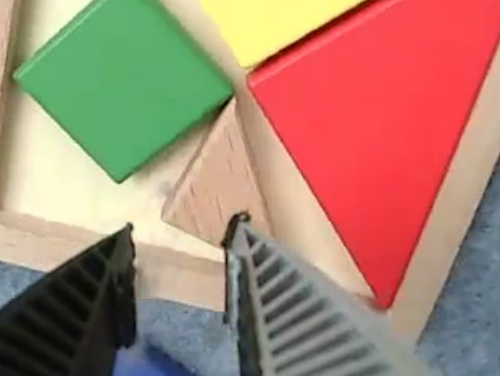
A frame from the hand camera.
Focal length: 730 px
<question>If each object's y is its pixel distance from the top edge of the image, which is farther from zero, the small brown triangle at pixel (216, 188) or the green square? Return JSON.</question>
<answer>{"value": "the small brown triangle"}</answer>
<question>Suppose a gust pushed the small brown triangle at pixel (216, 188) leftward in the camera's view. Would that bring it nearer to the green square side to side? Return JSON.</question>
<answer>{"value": "yes"}</answer>
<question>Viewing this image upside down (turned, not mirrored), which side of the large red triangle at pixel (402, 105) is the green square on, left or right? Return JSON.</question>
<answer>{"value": "right"}</answer>
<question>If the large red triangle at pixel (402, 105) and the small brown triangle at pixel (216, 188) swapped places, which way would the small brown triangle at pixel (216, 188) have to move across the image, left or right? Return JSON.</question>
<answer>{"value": "right"}</answer>
